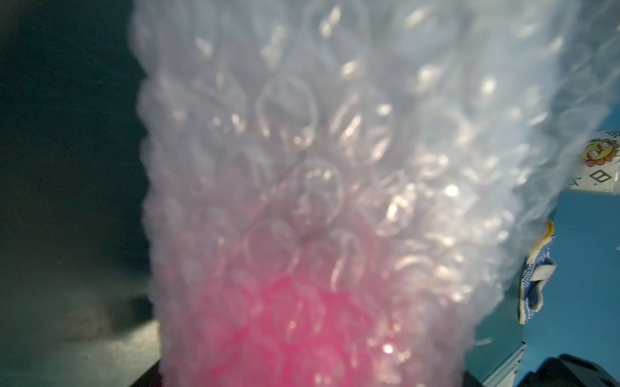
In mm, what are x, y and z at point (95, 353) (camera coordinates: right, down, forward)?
(-89, 61, 90)

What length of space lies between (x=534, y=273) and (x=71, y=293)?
603 mm

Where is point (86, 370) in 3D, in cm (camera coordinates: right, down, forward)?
(-9.2, 6.8, 9.0)

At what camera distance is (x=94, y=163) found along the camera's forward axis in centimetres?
7.9

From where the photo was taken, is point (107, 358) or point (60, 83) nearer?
point (60, 83)

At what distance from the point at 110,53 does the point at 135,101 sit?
15 millimetres

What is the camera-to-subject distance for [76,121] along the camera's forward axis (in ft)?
0.24

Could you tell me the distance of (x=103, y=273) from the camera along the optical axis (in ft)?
0.28

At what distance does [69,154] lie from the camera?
0.07 metres

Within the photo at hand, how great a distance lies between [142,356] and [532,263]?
1.814ft

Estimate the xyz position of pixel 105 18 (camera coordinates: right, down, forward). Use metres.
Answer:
(-0.067, -0.056, 0.072)

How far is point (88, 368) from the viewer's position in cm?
9.0

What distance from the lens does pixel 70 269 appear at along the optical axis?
0.265 ft

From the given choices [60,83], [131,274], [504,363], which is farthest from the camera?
[504,363]

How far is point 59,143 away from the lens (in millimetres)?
73

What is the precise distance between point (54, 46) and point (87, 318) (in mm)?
92

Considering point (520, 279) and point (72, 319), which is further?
point (520, 279)

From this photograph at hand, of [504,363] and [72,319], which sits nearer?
[72,319]

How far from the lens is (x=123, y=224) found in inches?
3.39

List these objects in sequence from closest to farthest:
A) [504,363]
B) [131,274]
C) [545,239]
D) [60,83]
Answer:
1. [60,83]
2. [131,274]
3. [545,239]
4. [504,363]

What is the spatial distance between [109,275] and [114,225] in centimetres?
2.0

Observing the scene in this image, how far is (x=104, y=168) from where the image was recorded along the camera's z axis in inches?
3.16

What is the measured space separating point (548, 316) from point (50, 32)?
78.4cm
